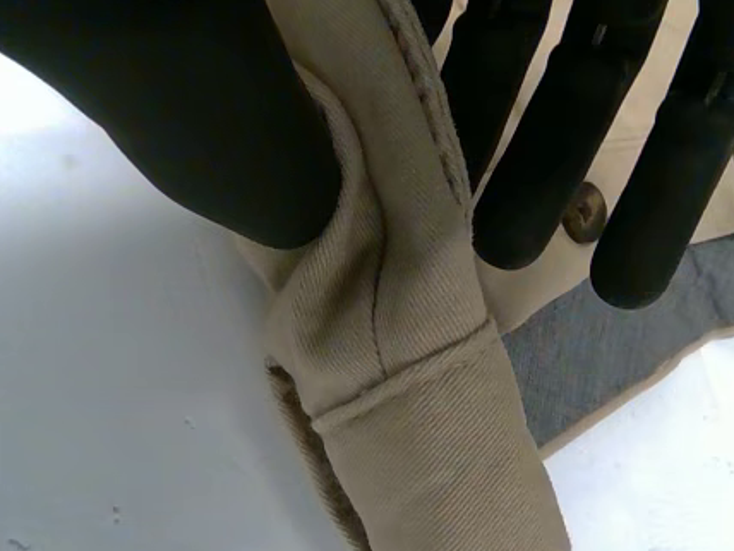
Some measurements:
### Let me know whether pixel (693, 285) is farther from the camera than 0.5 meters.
No

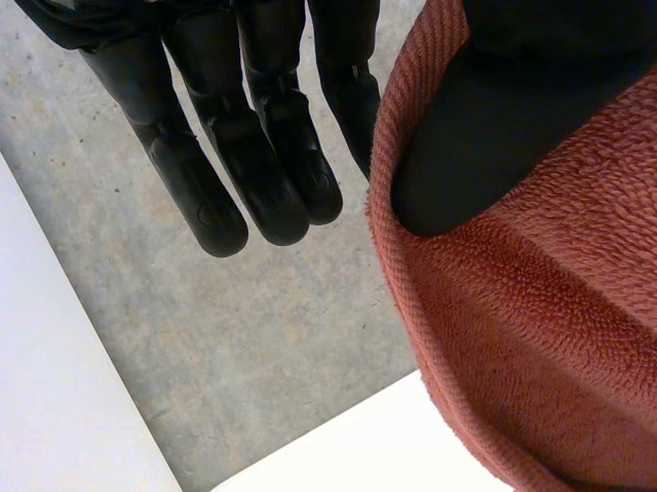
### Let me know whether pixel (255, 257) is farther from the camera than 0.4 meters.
Yes

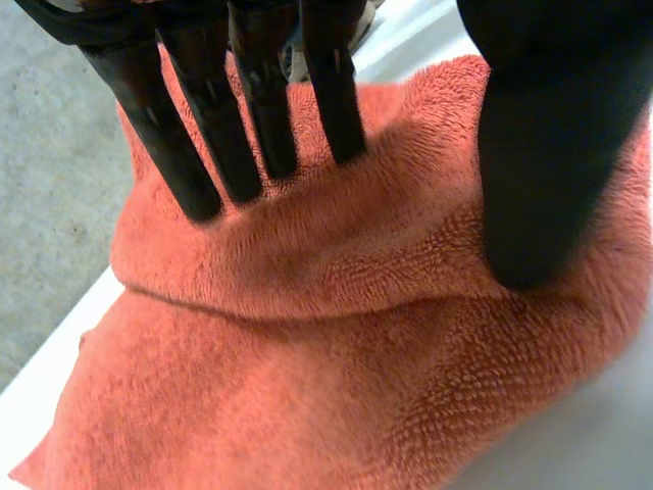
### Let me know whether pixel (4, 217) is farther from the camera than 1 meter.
No

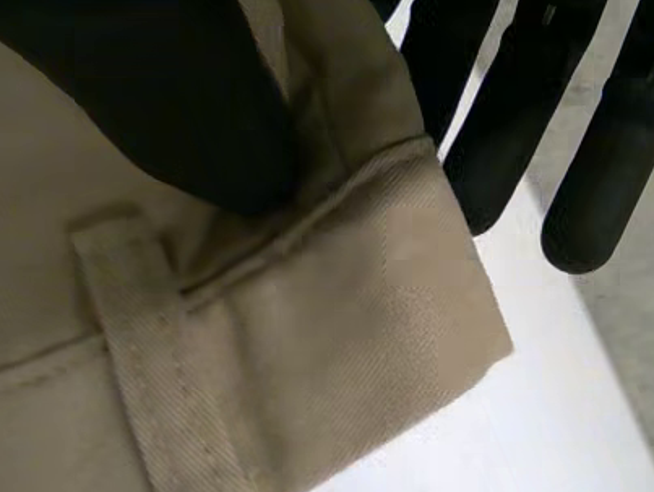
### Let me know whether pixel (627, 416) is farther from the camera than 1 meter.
No

